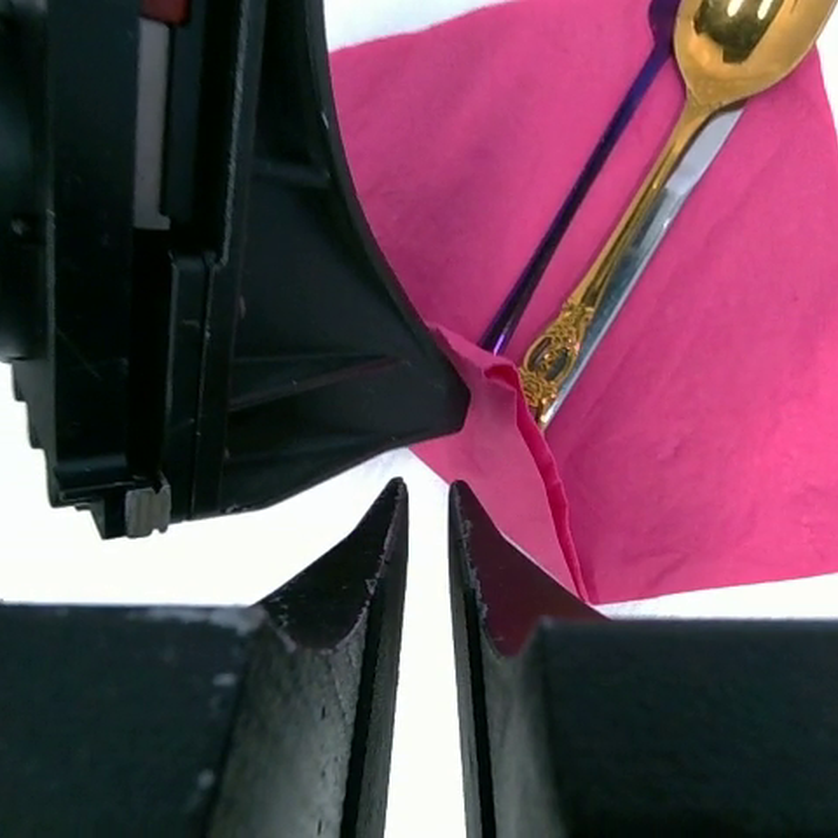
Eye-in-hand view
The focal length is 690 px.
Operator: Would packing the dark utensil at pixel 559,231 away shrink the tally of items right of the gripper in the camera's view?
Robot: Yes.
Operator: Compared with the spot now at the image centre, does the gold spoon at pixel 737,48 slip out of the picture earlier or later when the camera turns left?
Robot: Earlier.
Operator: To slide the dark utensil at pixel 559,231 toward the gold spoon at pixel 737,48, which way should I push it, left or right, from the camera's view?
Robot: Right.
